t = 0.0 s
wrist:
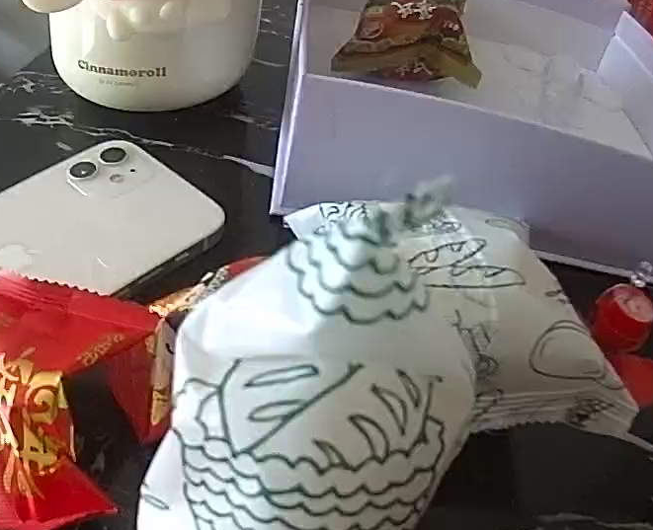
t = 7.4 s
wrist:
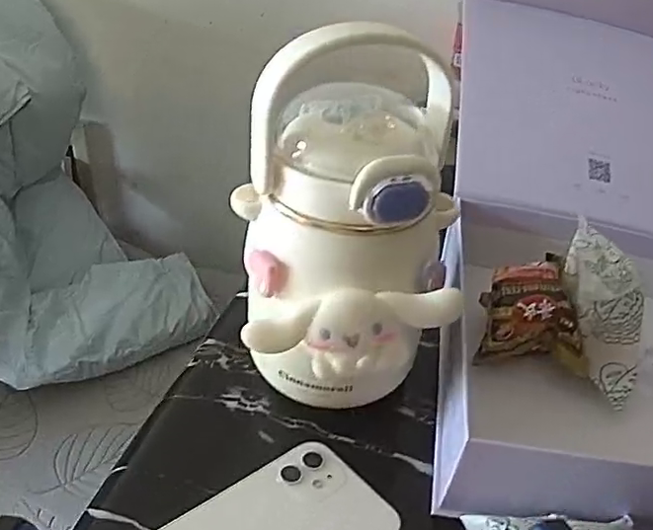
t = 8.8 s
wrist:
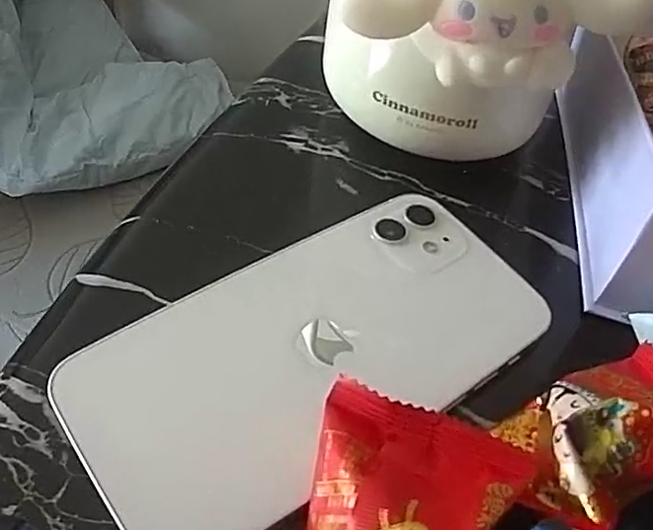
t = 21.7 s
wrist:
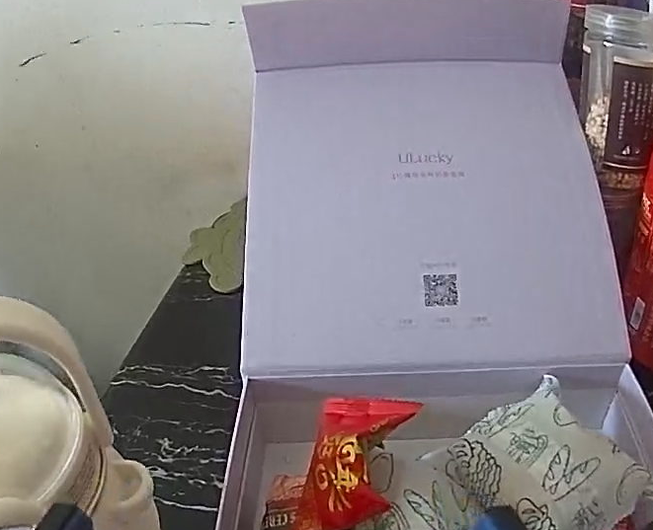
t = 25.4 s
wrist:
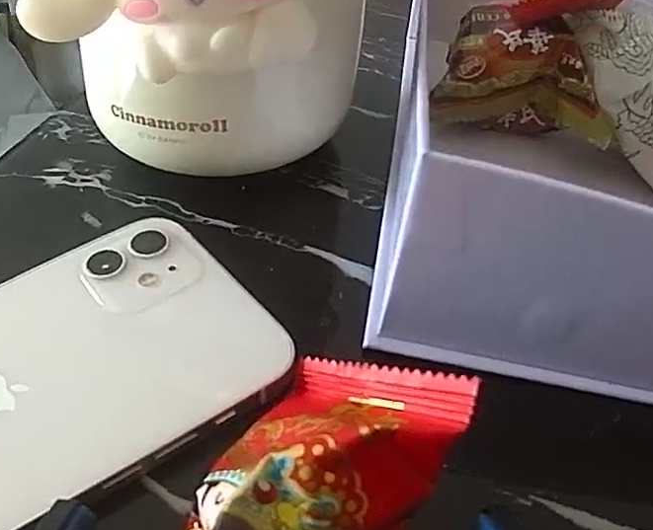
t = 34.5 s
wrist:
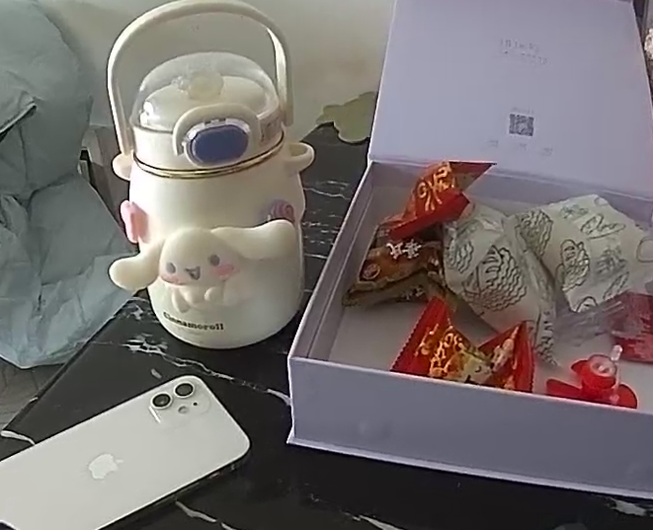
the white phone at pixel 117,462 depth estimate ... 285 millimetres.
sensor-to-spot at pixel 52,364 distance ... 739 millimetres.
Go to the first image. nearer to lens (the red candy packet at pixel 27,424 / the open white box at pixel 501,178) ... The red candy packet.
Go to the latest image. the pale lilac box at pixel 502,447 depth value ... 273 millimetres.
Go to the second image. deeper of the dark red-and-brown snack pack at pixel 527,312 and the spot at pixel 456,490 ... The dark red-and-brown snack pack at pixel 527,312.
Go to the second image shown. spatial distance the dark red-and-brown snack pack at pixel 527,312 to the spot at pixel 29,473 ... 551 millimetres.
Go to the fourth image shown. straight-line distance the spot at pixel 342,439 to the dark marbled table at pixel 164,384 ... 215 millimetres.
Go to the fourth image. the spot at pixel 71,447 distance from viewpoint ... 183 millimetres.
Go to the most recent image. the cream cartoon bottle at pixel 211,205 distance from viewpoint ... 299 millimetres.
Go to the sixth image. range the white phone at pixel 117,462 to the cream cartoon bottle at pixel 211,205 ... 140 millimetres.
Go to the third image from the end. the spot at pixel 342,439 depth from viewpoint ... 241 millimetres.
